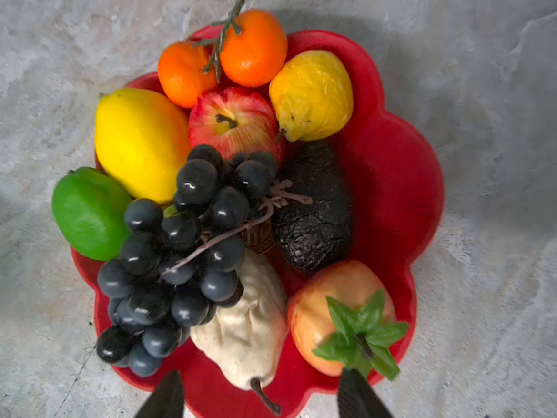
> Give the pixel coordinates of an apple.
(x=229, y=121)
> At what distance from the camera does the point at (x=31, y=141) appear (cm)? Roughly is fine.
32 centimetres
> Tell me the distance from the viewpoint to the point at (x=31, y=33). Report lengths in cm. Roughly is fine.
34 centimetres
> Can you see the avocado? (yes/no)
yes
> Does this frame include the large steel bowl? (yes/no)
no
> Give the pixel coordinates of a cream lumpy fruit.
(x=249, y=319)
